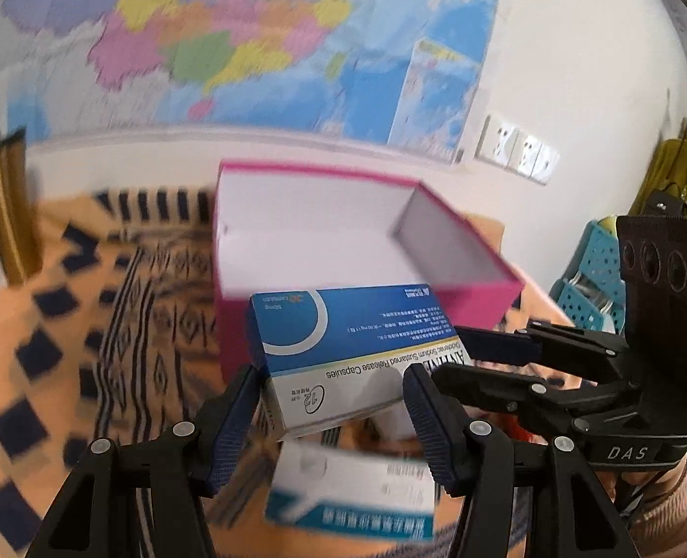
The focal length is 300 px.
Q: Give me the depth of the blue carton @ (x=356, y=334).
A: 13.1 cm.
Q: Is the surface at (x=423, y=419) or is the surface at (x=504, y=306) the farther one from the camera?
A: The surface at (x=504, y=306).
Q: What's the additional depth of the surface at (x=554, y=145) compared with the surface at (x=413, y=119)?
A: 9.0 cm.
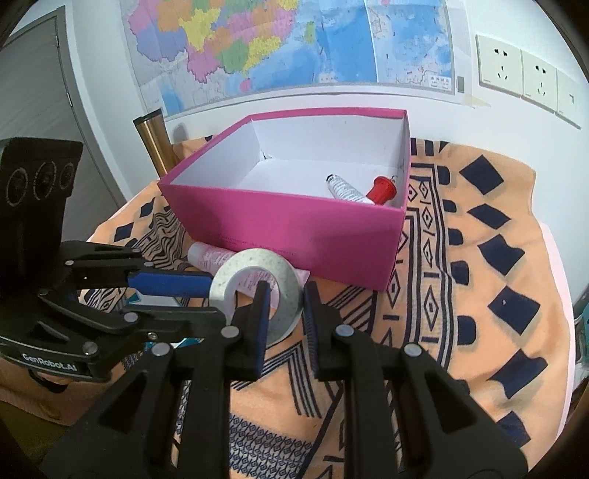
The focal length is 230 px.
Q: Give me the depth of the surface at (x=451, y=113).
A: 25.4 cm.
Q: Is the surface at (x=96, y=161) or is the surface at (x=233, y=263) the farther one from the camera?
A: The surface at (x=96, y=161).
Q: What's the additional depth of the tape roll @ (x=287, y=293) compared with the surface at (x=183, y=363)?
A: 5.7 cm.
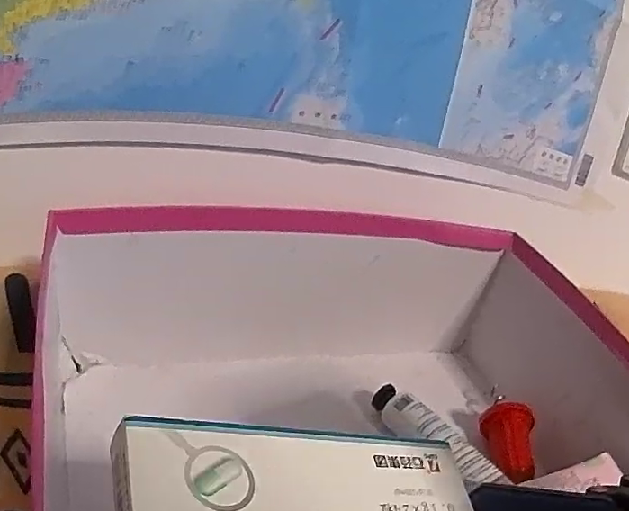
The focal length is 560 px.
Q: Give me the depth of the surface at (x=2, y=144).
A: 28.0 cm.
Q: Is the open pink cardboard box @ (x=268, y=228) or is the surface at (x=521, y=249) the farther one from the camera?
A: The surface at (x=521, y=249).
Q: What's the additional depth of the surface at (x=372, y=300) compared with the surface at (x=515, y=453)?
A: 6.0 cm.
